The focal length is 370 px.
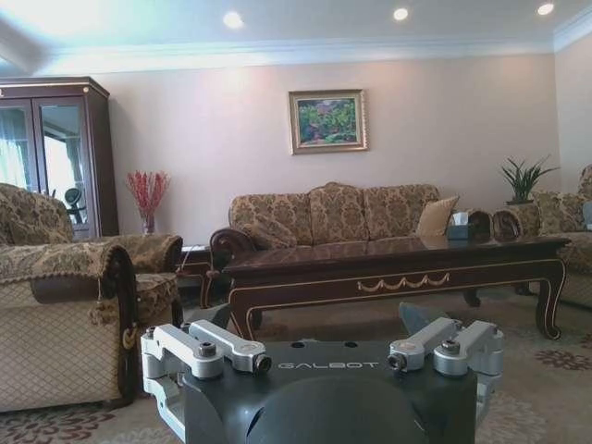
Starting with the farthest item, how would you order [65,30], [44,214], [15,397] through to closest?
1. [65,30]
2. [44,214]
3. [15,397]

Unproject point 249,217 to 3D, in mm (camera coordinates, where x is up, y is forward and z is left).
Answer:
(79, 3305, 442)

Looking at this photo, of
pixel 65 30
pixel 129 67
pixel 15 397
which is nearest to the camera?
pixel 15 397

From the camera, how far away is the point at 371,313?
2480 mm

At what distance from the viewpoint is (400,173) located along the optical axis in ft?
12.24

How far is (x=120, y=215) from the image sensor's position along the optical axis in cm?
349.3

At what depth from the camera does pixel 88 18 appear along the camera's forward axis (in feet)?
9.71

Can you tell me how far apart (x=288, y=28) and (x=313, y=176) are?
1.39 metres

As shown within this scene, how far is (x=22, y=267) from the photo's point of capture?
1.22 m

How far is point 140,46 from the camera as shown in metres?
3.44

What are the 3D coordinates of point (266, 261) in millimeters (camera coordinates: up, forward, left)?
(-165, 1727, 148)

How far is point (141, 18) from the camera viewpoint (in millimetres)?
3018

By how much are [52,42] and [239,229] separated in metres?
2.50

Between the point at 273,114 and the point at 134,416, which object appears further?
the point at 273,114

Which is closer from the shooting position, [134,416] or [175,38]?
[134,416]

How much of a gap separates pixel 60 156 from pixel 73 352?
2.37 metres

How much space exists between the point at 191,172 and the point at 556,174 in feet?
12.63

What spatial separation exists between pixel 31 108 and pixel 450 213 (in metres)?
3.59

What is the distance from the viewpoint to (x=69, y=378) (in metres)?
1.35

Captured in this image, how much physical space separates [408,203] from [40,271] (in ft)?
9.61

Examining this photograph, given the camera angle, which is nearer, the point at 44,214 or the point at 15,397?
the point at 15,397

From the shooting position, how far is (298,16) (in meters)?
3.17

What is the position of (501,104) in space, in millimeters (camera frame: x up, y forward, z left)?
(1285, 3819, -2151)
